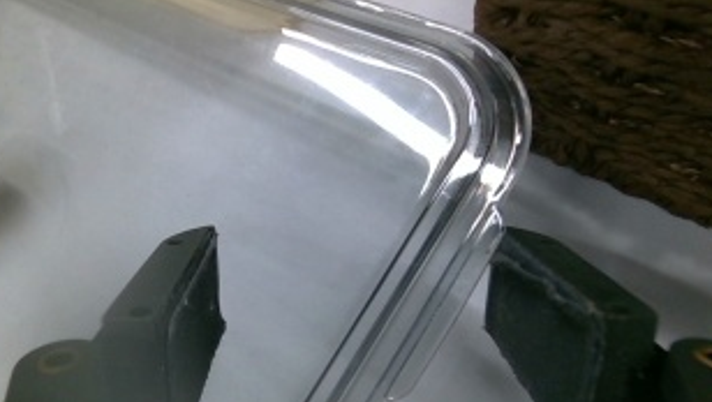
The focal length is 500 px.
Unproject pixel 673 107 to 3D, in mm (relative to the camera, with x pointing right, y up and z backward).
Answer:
(65, 19, -111)

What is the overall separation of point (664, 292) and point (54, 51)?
22.7cm

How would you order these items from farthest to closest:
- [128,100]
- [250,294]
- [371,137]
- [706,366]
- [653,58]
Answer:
[128,100] → [371,137] → [250,294] → [653,58] → [706,366]

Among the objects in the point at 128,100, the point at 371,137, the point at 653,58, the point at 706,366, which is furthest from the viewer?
the point at 128,100

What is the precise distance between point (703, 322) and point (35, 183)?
19.6 cm

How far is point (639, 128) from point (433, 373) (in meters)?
0.07

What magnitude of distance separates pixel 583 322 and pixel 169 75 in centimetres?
16.3

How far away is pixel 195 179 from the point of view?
156 mm

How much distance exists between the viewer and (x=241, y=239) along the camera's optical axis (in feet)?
0.47

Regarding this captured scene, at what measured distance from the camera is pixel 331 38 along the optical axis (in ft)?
0.59

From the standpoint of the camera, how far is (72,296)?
139 mm

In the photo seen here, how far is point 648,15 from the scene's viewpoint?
0.10 metres

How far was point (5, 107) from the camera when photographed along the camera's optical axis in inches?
7.36

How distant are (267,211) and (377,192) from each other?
0.107 ft

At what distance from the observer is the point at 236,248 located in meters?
0.14

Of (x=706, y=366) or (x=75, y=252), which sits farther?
(x=75, y=252)

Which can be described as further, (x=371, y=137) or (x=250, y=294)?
(x=371, y=137)

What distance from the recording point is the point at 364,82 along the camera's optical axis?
16.8 cm

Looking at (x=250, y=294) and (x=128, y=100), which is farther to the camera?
(x=128, y=100)

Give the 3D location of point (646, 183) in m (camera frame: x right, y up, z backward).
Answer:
(0.070, 0.004, -0.128)

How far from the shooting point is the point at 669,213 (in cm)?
13.2

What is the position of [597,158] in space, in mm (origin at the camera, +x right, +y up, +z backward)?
(60, 10, -132)
